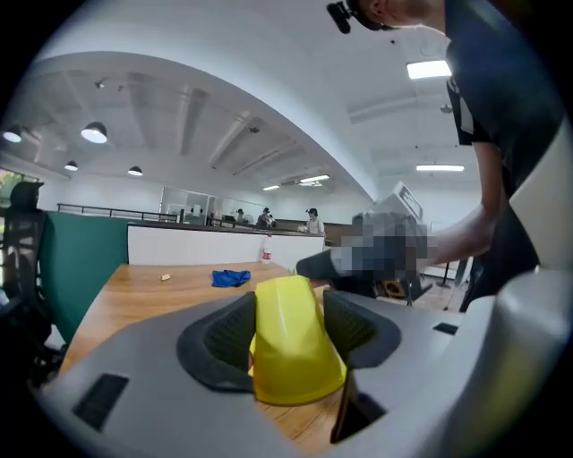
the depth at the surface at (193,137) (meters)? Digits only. 3.188
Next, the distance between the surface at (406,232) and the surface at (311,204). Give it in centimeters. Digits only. 565.6
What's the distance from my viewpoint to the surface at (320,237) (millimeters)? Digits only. 1569
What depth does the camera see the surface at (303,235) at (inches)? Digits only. 53.0
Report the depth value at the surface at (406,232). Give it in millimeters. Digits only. 123
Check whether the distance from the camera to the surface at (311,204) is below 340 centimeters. Nope
